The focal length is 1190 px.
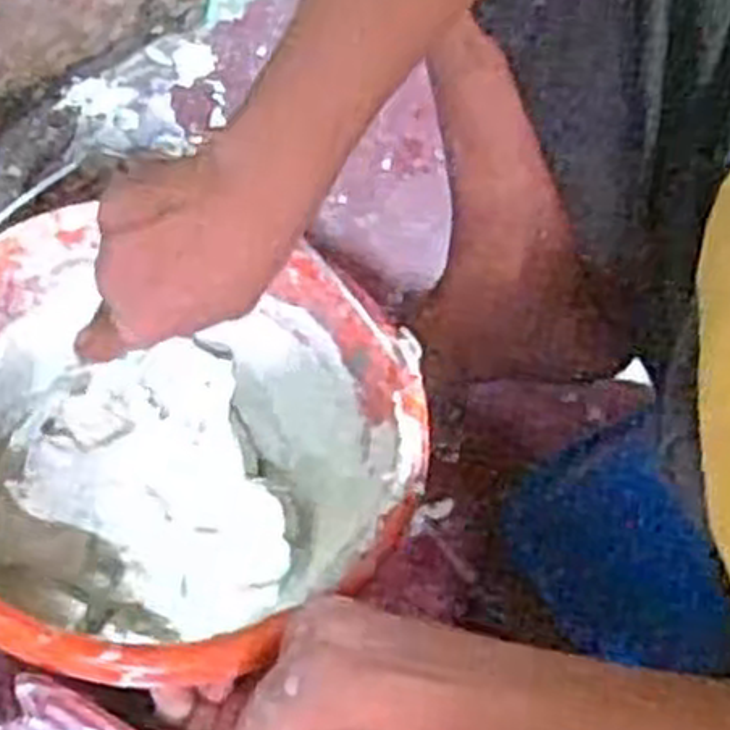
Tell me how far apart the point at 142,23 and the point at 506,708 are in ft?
1.695

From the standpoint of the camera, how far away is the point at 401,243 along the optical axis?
2.594 ft

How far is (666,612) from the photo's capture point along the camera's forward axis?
72.0 cm

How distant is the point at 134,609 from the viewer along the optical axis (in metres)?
0.578

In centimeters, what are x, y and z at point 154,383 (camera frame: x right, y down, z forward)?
(-11.3, 1.0, 63.5)

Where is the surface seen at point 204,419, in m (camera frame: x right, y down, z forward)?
(-0.086, 0.028, 0.631)

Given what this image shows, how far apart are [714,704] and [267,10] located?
586 mm

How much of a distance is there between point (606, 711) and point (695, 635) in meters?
0.315

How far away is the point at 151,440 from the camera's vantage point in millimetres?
632

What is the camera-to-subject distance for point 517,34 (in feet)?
1.662

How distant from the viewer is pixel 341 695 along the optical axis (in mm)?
450

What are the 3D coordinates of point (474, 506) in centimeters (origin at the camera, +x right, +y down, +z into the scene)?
(6.3, 8.3, 73.5)

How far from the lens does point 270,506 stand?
0.627 metres

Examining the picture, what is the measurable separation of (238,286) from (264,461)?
0.192 metres

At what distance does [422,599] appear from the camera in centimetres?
72.5

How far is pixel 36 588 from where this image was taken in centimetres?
59.1
